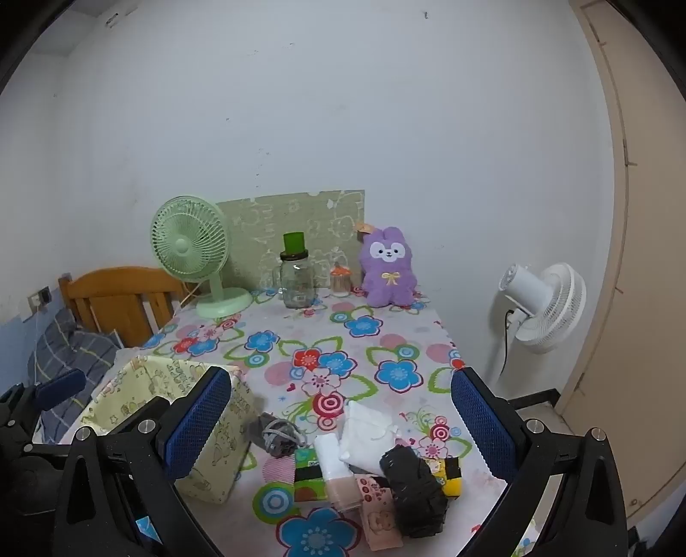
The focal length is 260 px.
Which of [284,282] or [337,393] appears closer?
[337,393]

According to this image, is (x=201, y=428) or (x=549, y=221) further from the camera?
(x=549, y=221)

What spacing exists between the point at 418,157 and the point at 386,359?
550 mm

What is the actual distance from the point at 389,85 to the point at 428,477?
845mm

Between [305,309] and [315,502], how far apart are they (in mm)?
493

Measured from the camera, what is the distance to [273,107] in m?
0.594

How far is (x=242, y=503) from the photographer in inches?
8.38

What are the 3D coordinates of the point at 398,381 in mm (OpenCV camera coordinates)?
(93, 142, 406)

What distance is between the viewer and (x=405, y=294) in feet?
2.113

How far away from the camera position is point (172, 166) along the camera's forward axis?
0.649 meters

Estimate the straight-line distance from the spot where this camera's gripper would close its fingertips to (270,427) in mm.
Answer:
212

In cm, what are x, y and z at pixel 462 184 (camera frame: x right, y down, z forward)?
(35.7, -32.0, 66.9)

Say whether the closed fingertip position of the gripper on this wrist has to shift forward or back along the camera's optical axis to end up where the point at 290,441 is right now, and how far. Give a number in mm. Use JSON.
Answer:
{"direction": "forward", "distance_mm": 147}

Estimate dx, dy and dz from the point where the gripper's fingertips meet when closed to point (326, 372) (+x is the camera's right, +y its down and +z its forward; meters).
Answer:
(-0.026, 0.098, 0.311)

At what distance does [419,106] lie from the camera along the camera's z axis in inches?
23.00

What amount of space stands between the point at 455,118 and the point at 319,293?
26.14 inches

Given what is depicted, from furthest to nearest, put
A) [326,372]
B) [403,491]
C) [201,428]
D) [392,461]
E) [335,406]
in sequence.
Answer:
[326,372] → [335,406] → [392,461] → [403,491] → [201,428]

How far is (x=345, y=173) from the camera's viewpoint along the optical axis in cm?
67.4

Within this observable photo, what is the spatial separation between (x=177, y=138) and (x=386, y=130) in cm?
64.5

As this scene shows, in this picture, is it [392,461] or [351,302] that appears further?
[351,302]

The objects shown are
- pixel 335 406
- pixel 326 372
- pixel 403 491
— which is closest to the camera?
pixel 403 491

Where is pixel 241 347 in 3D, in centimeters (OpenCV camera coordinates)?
(-20.6, 11.2, 51.4)

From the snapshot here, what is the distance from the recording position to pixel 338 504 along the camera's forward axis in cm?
19.0

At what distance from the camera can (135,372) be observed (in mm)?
300

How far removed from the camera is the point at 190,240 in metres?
0.517

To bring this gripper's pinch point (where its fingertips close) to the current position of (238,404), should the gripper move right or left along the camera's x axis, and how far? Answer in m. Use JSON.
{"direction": "left", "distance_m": 0.124}

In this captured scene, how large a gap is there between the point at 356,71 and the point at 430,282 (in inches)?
26.75
